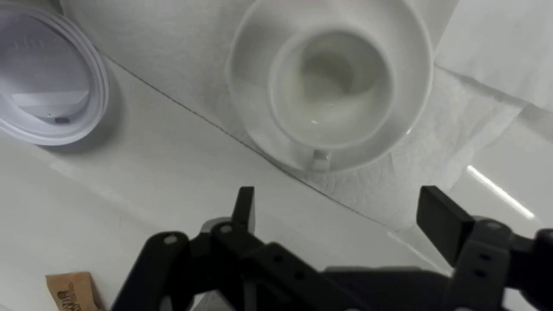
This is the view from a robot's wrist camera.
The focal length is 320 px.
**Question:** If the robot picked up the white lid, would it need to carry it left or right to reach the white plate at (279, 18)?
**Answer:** right

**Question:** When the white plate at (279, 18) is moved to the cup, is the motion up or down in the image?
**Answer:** down

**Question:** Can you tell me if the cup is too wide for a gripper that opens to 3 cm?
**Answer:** yes

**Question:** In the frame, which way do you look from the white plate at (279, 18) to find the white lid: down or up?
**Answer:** down

